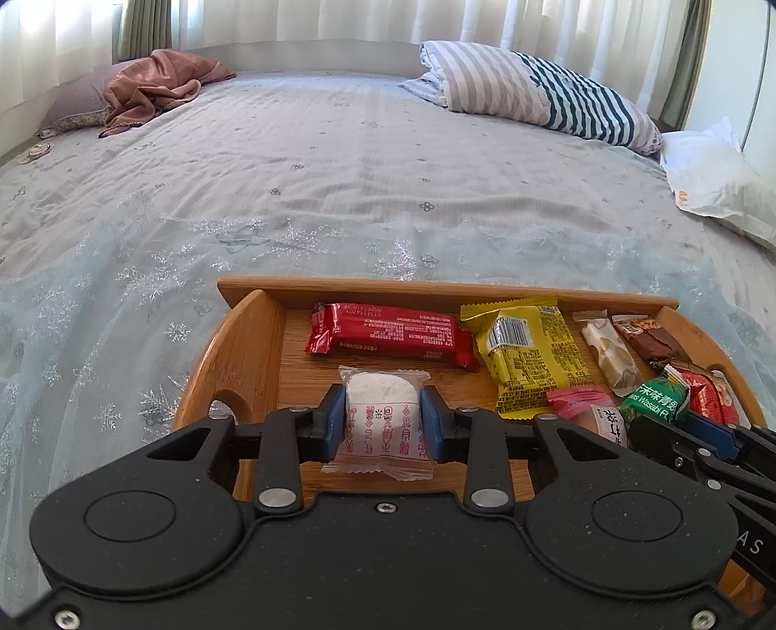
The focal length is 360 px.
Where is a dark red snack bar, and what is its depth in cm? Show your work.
Location: (357, 329)
Edge pixels: (311, 325), (472, 343)
Size in pixels = sqrt((472 - 311)**2 + (343 - 325)**2) = 162 px
Real size ~ 9.3 cm
Depth = focal length * real size / size in pixels = 360 * 9.3 / 162 = 20.7 cm
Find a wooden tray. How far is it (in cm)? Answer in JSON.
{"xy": [254, 366], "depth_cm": 16.8}
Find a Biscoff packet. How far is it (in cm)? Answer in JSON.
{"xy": [526, 346], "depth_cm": 19.1}
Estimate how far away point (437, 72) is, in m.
0.851
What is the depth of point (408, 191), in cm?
37.3
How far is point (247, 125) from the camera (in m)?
0.545
